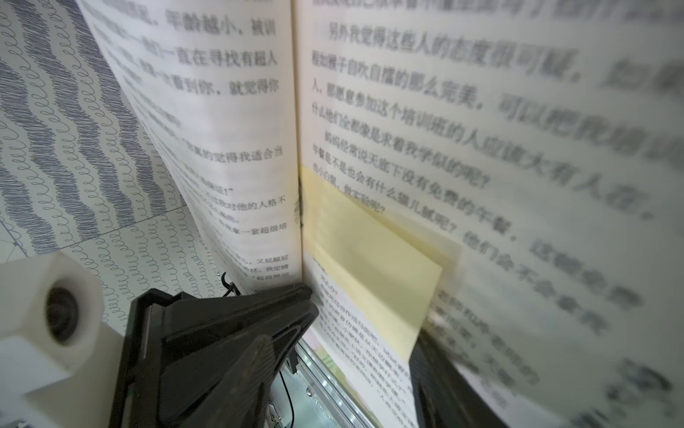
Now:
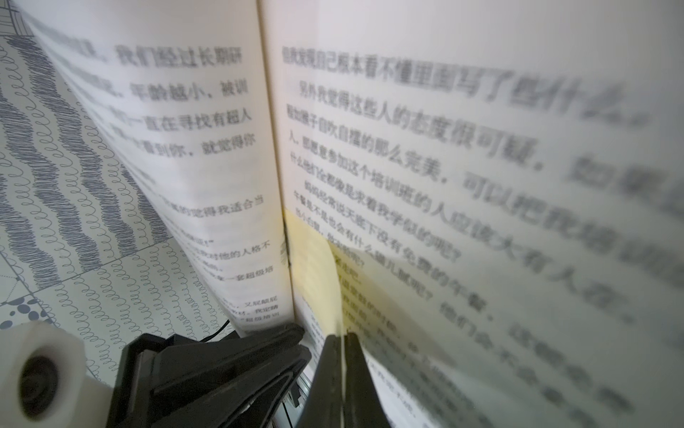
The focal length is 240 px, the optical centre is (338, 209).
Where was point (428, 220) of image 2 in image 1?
[459, 150]
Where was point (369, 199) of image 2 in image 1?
[396, 139]
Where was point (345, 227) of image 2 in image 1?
[366, 174]
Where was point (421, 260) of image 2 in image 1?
[448, 193]
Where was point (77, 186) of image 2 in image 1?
[74, 153]
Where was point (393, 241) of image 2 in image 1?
[420, 178]
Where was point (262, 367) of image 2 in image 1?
[272, 318]
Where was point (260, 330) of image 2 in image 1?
[270, 285]
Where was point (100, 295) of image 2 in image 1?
[99, 265]
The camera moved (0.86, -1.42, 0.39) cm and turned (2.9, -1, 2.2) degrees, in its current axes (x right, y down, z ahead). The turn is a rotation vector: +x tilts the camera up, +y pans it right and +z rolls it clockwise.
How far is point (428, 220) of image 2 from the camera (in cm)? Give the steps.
Match in image 1: (459, 150)
Lens distortion: small
Without the rotation = (459, 150) rotated by (-2.9, 1, -2.2) degrees = (461, 158)
Parallax in y = 158 − 220 = -62 px
Pixels from centre = 158 − 209 = -51 px
Depth = (focal length × move down − pixels from centre × move ahead) / parallax = (240 × (-1.42) − (-51) × 0.39) / (-62) = (-340.8 − (-19.89)) / (-62) = -320.91 / (-62) = 5.2 cm
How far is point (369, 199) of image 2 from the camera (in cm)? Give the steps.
Match in image 1: (396, 139)
Lens distortion: small
Without the rotation = (396, 139) rotated by (-2.9, 1, -2.2) degrees = (397, 150)
Parallax in y = 150 − 199 = -49 px
Pixels from centre = 150 − 209 = -59 px
Depth = (focal length × move down − pixels from centre × move ahead) / parallax = (240 × (-1.42) − (-59) × 0.39) / (-49) = (-340.8 − (-23.01)) / (-49) = -317.79 / (-49) = 6.5 cm
